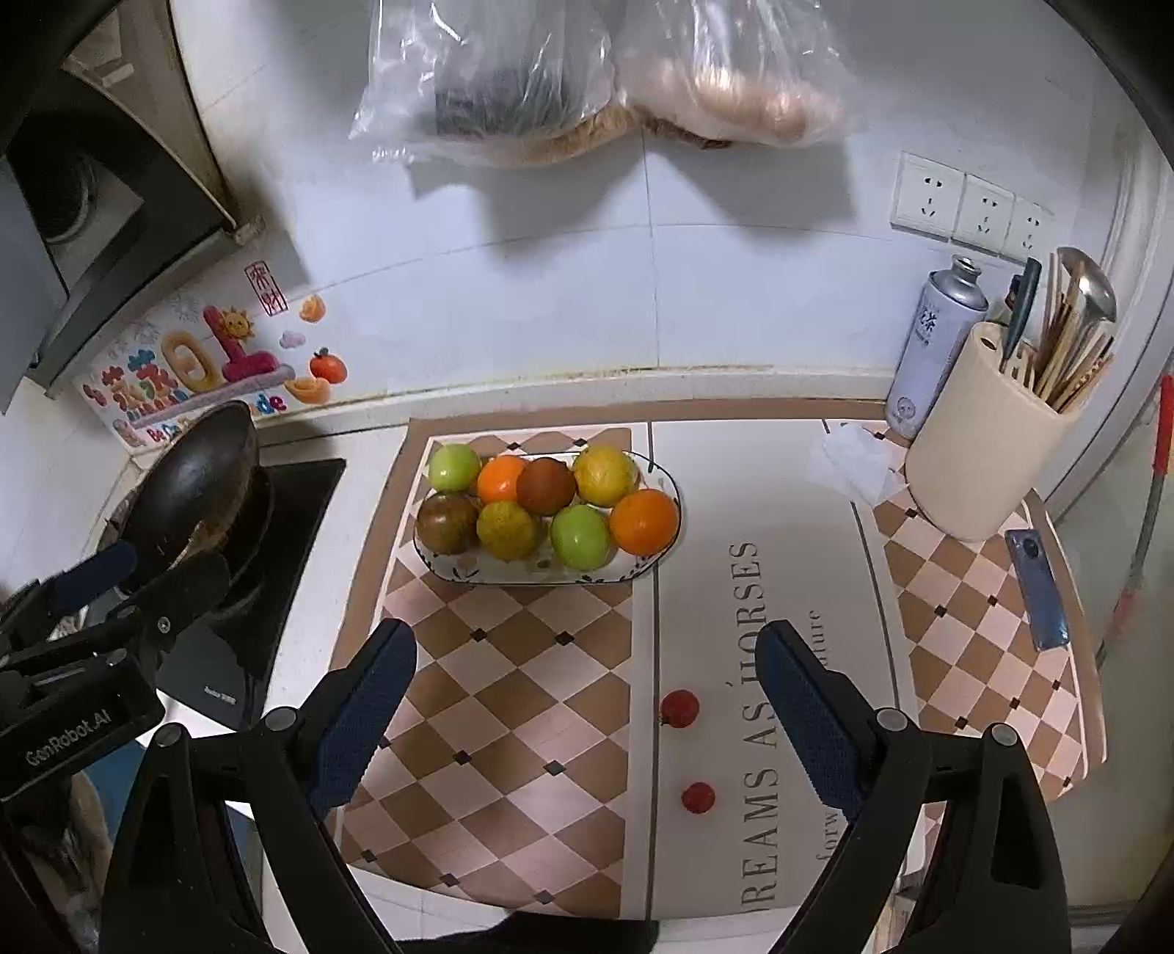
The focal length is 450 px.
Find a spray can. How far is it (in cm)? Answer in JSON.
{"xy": [932, 344], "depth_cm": 36.7}
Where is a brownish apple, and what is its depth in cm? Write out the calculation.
Pixel: (445, 523)
Endpoints: (446, 494), (446, 555)
Size in the image = 555 - 494 = 61 px
Real size ≈ 5.8 cm
Distance from the camera = focal length × real size / size in the image = 450 × 5.8 / 61 = 42.8 cm
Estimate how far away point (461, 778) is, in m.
0.326
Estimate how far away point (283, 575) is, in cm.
47.2
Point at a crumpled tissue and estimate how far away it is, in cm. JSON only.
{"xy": [851, 461], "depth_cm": 44.9}
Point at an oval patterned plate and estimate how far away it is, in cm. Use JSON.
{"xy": [456, 573], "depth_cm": 42.9}
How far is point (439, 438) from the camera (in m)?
0.577
